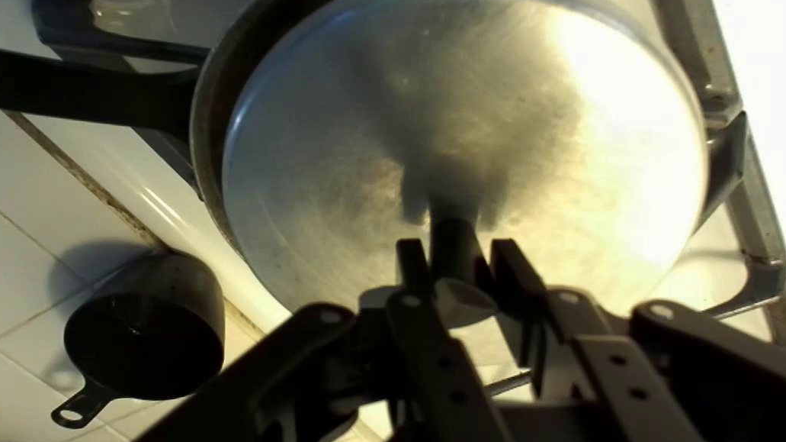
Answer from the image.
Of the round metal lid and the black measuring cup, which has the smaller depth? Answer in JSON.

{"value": "round metal lid"}

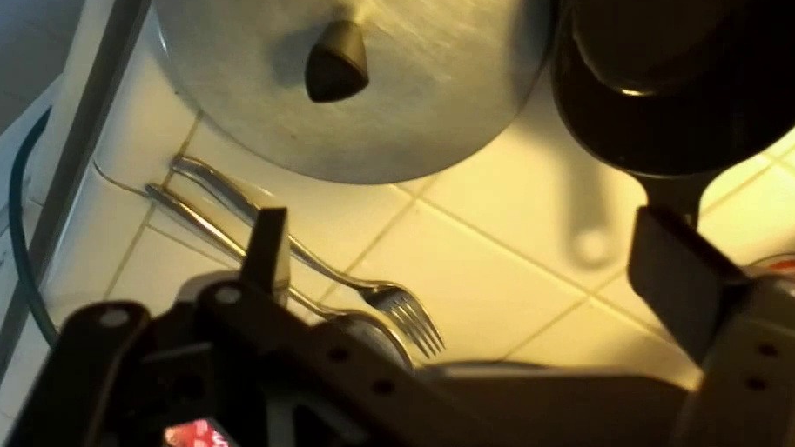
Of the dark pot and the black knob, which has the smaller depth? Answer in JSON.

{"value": "black knob"}

